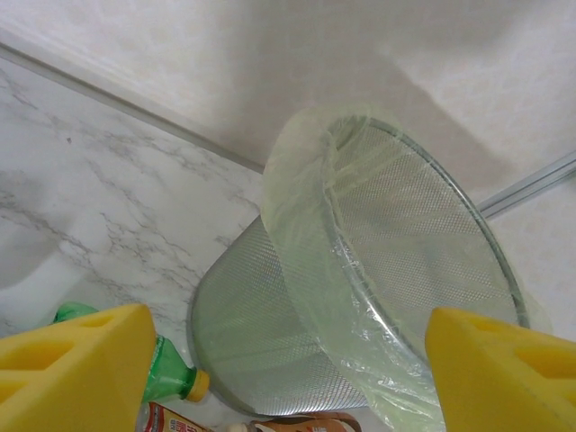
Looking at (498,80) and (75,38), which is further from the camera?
(498,80)

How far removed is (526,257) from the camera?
2.402ft

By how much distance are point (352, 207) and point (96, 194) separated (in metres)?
0.321

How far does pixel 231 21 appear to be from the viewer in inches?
18.28

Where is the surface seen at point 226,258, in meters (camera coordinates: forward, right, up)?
(0.379, -0.065, -0.048)

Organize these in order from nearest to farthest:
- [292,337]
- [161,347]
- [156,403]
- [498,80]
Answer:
[292,337] → [156,403] → [161,347] → [498,80]

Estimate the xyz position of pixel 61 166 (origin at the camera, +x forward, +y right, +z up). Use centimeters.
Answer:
(42.9, -27.7, 5.8)

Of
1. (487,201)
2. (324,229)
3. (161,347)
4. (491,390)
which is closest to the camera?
(491,390)

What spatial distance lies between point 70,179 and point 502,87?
2.128ft

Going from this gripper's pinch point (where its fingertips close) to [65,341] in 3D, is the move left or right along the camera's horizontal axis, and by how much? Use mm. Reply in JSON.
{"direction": "left", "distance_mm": 46}

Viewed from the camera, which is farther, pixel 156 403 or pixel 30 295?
pixel 30 295

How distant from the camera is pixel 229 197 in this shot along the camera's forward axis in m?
0.574

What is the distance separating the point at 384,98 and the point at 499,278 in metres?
0.337

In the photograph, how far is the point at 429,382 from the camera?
0.667 feet

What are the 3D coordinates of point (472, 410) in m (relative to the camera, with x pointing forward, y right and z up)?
(0.072, 0.039, -0.041)

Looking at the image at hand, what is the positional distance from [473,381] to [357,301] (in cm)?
13.3

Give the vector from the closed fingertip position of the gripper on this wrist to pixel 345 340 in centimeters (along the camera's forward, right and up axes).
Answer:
(12.9, 3.6, -5.1)

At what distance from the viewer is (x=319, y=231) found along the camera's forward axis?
0.227m

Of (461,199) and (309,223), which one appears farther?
(461,199)

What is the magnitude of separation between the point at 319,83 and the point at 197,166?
23.2cm

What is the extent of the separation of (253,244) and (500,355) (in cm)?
26.5

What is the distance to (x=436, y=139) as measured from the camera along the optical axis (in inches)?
25.63

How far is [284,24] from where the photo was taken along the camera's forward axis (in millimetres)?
469

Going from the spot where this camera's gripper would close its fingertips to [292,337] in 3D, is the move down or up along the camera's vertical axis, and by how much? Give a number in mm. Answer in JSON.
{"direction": "down", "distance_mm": 66}

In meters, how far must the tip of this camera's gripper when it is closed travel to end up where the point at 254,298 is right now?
0.218

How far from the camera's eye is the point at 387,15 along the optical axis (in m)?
0.464

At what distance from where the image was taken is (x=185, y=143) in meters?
0.578
